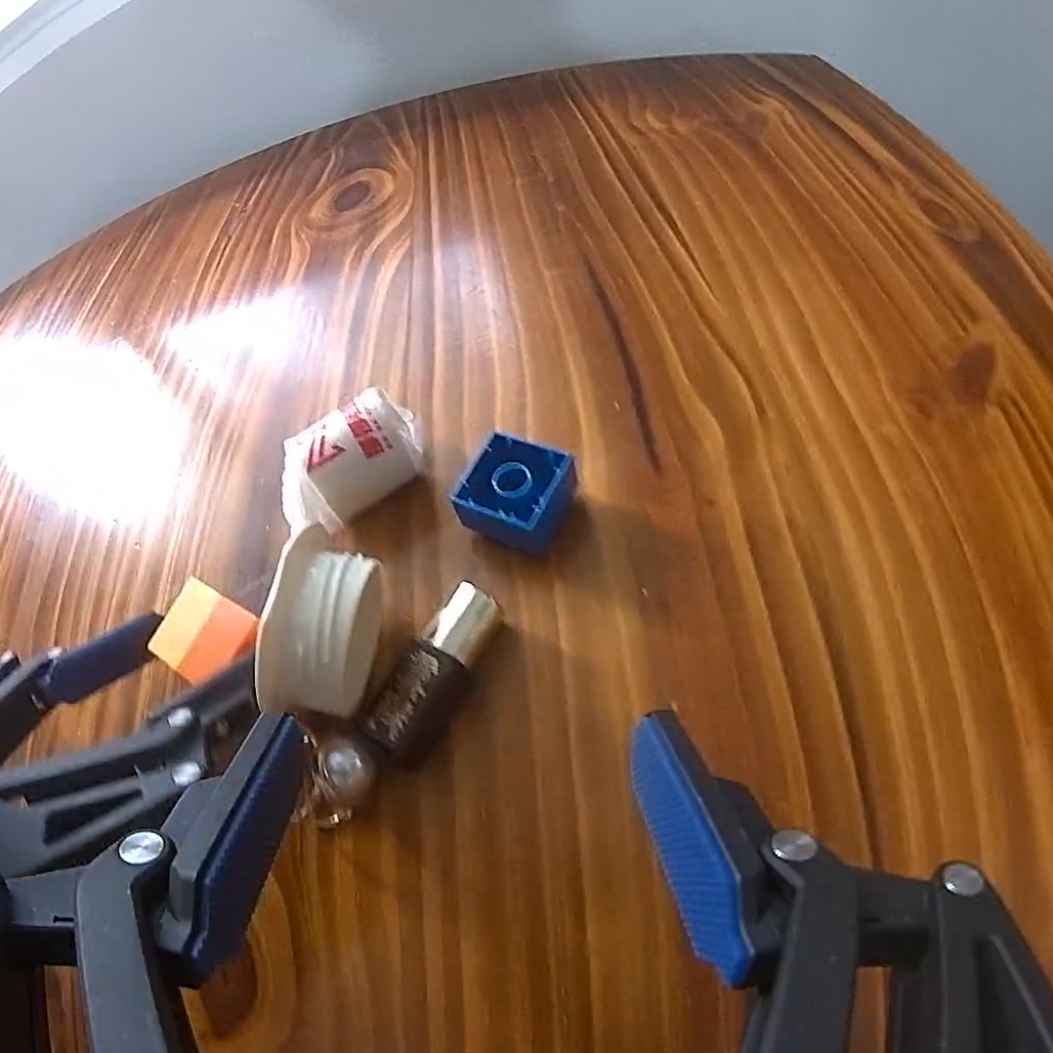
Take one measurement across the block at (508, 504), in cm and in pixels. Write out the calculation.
Physical size: about 3.6 cm
Opposite edges: (493, 538), (536, 443)
Size in the image = sqrt((536 - 493)^2 + (538 - 443)^2) = 104 px
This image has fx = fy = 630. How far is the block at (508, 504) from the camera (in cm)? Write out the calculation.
Distance = focal length * physical size / size in the image = 630 * 3.6 / 104 = 21.8 cm
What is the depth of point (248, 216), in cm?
42.5
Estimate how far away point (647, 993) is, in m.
0.144
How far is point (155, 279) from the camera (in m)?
0.420
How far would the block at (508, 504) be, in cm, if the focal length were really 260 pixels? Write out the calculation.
Distance = focal length * physical size / size in the image = 260 * 3.6 / 104 = 9.0 cm
